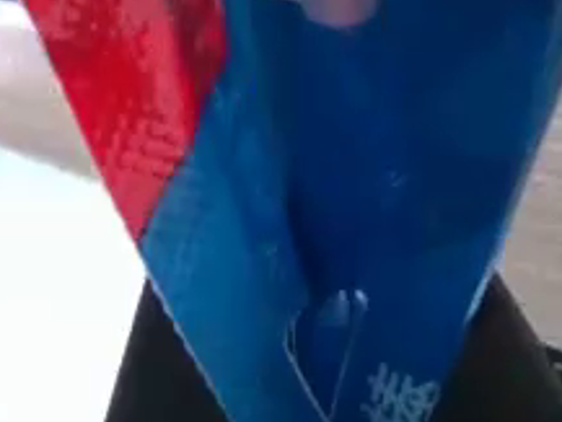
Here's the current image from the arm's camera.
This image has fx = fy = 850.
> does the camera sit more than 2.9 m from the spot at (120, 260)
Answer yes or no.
no
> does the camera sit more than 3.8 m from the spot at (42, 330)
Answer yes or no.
no
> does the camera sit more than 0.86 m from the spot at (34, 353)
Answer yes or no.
yes
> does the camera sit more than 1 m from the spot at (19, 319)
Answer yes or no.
yes
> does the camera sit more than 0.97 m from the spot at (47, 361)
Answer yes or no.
yes
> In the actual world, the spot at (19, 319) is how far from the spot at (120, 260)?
Close to 0.45 m.
